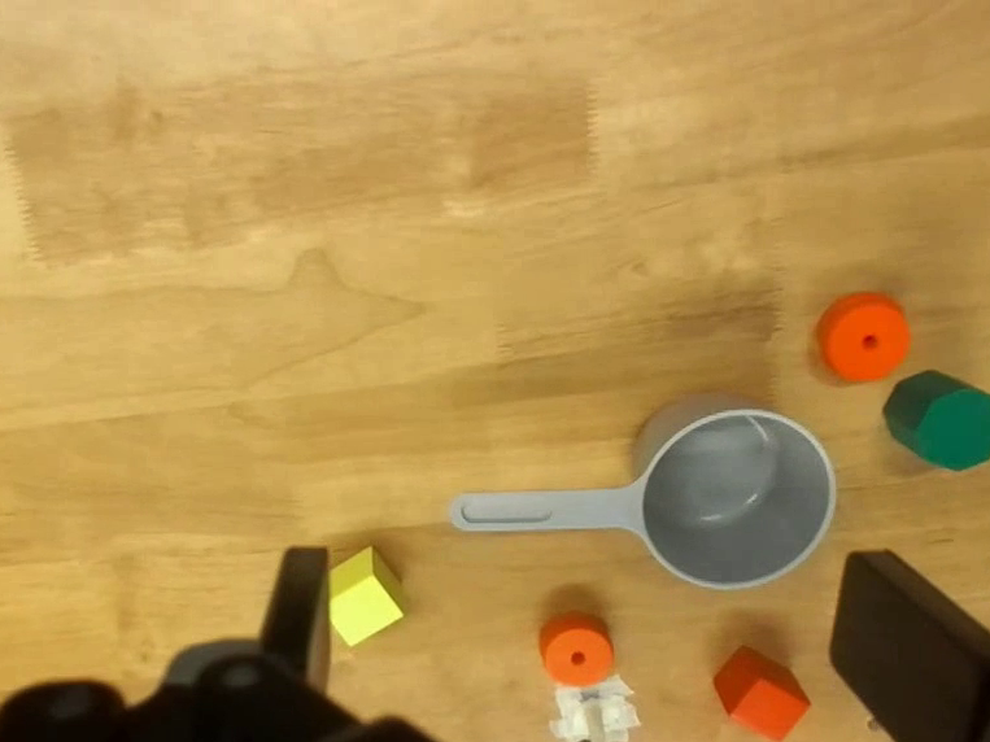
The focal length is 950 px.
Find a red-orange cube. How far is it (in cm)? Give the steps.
Location: (763, 697)
Edge pixels: (737, 724), (782, 664)
Apparent span = √((782 − 737)² + (724 − 664)²) = 75 px
True span ≈ 4.1 cm
Depth = focal length × true span / apparent span = 950 × 4.1 / 75 = 51.9 cm
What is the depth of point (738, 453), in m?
0.47
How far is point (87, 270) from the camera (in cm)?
46.3
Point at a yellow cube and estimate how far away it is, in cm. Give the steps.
Location: (365, 598)
Edge pixels: (339, 561), (380, 632)
Apparent span = √((380 − 339)² + (632 − 561)²) = 82 px
True span ≈ 4.3 cm
Depth = focal length × true span / apparent span = 950 × 4.3 / 82 = 49.8 cm
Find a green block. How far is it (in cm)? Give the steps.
Location: (954, 423)
Edge pixels: (925, 463), (961, 383)
Apparent span = √((961 − 925)² + (463 − 383)²) = 88 px
True span ≈ 3.8 cm
Depth = focal length × true span / apparent span = 950 × 3.8 / 88 = 41.0 cm
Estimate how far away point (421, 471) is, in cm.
48.8
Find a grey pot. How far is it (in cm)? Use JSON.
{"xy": [738, 500], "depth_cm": 48.1}
